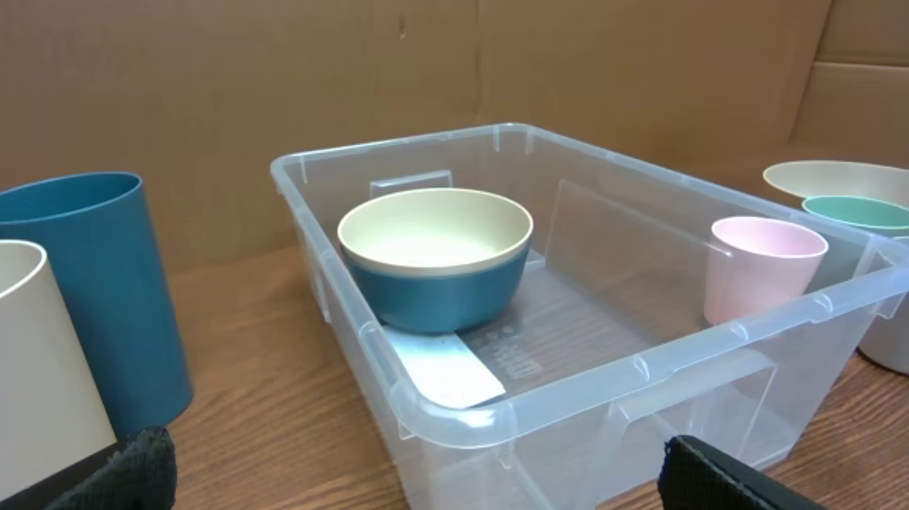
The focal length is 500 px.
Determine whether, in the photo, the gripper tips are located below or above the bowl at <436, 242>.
Below
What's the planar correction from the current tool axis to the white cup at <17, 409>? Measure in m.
0.169 to the left and 0.068 down
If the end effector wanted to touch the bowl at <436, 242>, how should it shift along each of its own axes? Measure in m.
0.013 to the right, 0.107 down and 0.368 forward
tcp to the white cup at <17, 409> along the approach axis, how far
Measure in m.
0.088
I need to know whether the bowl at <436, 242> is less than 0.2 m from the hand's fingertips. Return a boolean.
False
